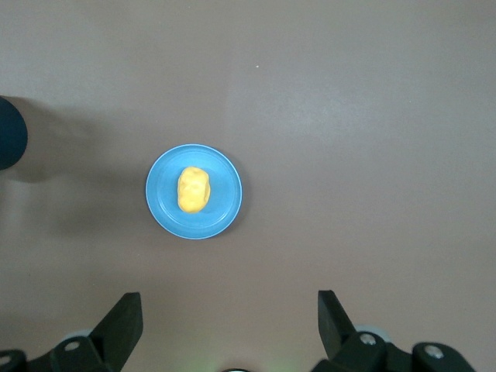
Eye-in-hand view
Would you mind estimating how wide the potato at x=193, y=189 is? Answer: Approx. 0.064 meters
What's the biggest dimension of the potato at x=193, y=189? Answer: Approx. 0.092 meters
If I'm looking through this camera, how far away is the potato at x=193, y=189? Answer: Approx. 0.589 meters
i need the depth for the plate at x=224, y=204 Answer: Approx. 0.638 meters
